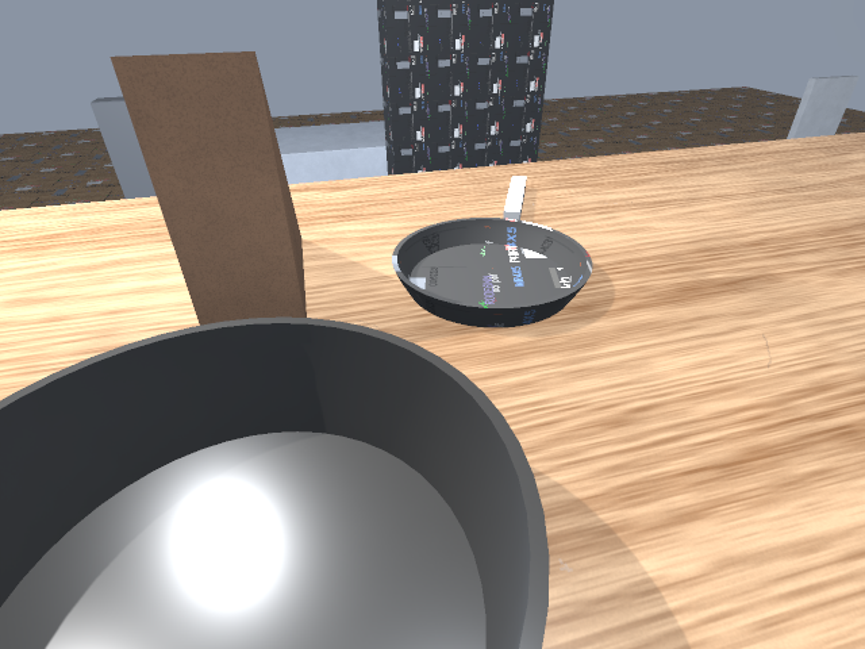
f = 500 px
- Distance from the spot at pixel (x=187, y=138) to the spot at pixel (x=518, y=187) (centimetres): 22.5
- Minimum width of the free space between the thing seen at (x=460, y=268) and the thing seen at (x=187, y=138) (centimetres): 4.3
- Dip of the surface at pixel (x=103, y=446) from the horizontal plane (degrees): 80
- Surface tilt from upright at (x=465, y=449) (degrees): 8
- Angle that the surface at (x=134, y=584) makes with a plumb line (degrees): 90
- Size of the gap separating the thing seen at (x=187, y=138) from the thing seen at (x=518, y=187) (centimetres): 12.2
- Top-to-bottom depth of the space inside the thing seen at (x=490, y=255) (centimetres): 1.2
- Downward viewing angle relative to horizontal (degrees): 34
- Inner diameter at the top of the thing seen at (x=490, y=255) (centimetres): 9.2
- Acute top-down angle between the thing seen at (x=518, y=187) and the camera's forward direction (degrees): 12
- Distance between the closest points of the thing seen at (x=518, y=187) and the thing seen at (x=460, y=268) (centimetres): 2.2
